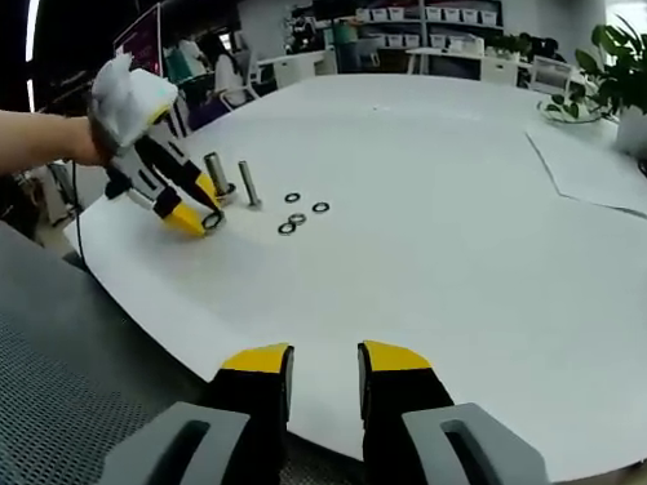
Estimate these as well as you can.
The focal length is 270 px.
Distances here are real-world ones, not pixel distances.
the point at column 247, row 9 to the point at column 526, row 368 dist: 6.37 metres.
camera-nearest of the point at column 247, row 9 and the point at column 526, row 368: The point at column 526, row 368.
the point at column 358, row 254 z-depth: 0.24 metres.
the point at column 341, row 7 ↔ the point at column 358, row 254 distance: 4.38 metres.
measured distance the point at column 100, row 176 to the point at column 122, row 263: 1.99 metres.
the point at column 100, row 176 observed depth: 1.52 metres.
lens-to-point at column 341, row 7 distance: 2.90 metres.
